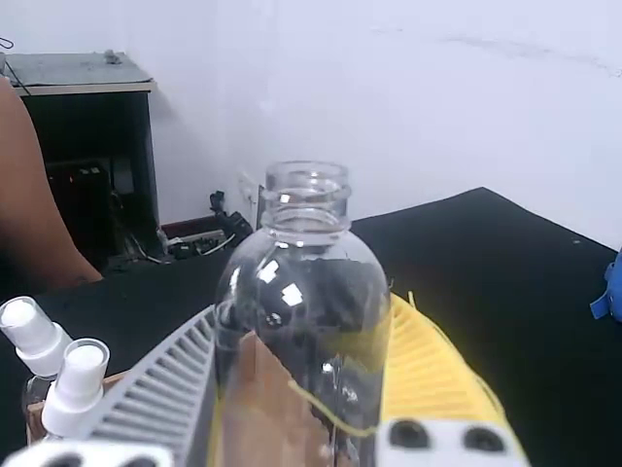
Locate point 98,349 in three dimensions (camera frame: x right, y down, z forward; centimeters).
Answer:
(-8.9, 5.4, 19.7)

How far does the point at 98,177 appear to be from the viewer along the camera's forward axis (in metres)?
1.679

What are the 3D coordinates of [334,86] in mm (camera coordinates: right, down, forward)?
(87, -358, 1113)

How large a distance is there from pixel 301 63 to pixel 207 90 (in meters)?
0.601

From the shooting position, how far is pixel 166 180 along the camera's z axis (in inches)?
72.48

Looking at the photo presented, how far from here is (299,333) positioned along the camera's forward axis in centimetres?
9.9

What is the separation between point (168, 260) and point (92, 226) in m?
0.319

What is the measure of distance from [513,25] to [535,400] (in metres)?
0.583

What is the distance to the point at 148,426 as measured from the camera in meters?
0.082

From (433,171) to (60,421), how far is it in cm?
82.0

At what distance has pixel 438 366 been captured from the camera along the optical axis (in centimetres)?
9.8

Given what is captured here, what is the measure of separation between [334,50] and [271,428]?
109.9 cm

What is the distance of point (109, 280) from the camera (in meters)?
0.505

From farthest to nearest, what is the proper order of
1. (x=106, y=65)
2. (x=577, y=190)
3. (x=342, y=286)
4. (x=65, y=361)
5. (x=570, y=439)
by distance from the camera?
(x=106, y=65)
(x=577, y=190)
(x=570, y=439)
(x=65, y=361)
(x=342, y=286)

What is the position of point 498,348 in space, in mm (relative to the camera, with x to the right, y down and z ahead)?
(197, 120, 441)

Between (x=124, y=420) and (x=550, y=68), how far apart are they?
0.763 meters

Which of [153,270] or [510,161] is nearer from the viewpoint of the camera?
[153,270]

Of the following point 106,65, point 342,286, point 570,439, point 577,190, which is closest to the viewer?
point 342,286

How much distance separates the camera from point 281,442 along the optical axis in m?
0.103

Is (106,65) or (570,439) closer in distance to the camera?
(570,439)

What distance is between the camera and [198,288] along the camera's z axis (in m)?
0.501

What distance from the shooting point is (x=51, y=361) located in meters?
0.227

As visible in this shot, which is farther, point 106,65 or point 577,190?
point 106,65
